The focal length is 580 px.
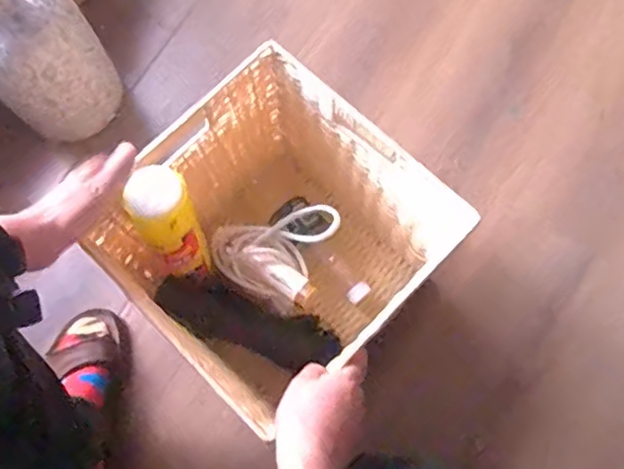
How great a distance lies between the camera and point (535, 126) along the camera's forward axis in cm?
89.5

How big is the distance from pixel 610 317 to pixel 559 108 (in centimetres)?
32.4

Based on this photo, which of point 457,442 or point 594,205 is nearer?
point 457,442

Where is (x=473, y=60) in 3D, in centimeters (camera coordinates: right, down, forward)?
(25.5, -27.6, 92.8)

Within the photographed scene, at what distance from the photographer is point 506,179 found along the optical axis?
87.0cm

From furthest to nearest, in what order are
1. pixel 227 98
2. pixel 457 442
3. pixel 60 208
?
pixel 457 442
pixel 227 98
pixel 60 208

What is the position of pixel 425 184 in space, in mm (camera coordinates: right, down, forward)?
(113, -51, 587)

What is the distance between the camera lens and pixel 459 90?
3.002 feet

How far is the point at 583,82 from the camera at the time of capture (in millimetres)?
916

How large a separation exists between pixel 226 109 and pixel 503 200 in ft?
1.454

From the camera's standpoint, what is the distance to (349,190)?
0.738 m

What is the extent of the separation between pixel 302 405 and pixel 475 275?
43.7cm

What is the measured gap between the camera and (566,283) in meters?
0.819

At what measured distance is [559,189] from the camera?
86.2 cm

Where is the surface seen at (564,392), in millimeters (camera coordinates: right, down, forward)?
(336, 210, 783)

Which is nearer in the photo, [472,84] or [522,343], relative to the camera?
[522,343]

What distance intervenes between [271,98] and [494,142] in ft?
1.233

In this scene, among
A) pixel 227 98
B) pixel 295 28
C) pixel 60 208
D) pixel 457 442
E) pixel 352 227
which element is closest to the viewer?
pixel 60 208

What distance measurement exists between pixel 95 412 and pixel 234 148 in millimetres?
389

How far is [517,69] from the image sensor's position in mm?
925

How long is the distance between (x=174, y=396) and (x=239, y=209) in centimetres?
27.9

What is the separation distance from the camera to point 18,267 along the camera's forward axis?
0.466 meters

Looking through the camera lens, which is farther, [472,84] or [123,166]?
[472,84]
